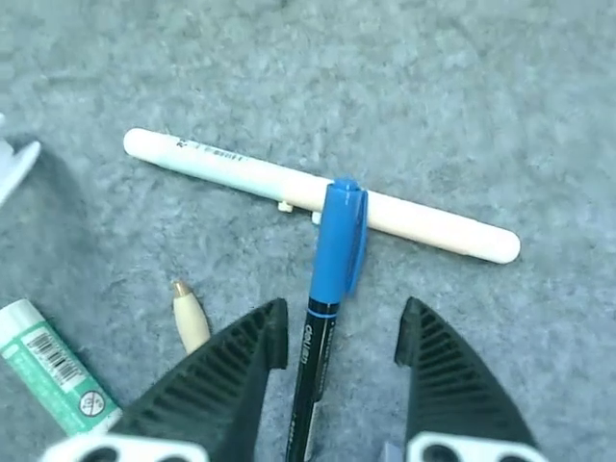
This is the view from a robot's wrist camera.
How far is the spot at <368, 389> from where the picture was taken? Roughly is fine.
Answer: The camera is 17 cm from the spot at <368, 389>.
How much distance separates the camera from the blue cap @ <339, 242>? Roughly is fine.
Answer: Roughly 14 cm from the viewpoint.
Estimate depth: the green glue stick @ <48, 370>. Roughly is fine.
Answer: Its depth is about 17 cm.
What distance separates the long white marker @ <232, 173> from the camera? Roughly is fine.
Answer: Depth: 15 cm.
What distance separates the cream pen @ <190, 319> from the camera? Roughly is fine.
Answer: 16 cm or so.
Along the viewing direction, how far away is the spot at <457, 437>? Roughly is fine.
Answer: 8 cm.
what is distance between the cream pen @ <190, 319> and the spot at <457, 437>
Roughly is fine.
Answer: I'd say 11 cm.
